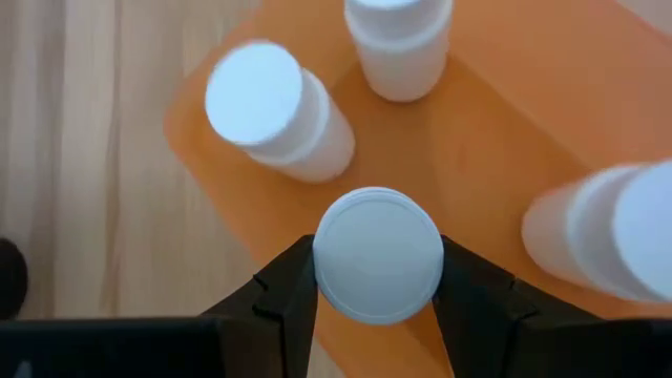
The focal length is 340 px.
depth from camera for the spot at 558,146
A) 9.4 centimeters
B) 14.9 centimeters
B
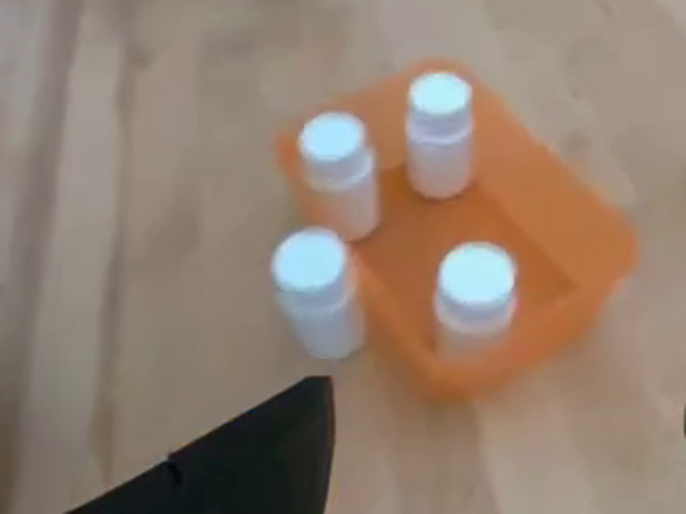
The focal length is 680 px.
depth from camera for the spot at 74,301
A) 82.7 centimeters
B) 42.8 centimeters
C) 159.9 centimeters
B
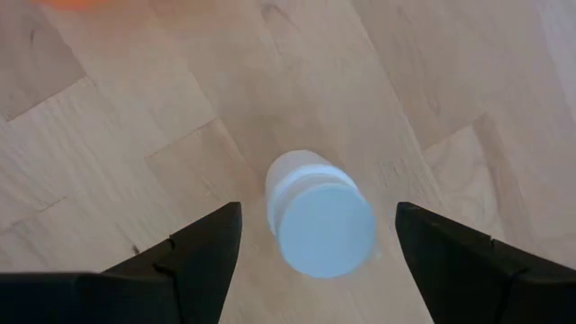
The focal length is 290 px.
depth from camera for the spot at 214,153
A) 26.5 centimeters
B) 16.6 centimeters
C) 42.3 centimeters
B
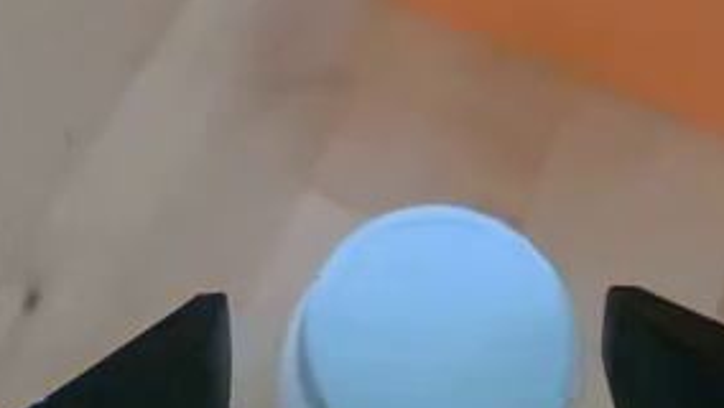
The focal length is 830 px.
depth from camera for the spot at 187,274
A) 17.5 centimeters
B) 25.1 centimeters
A
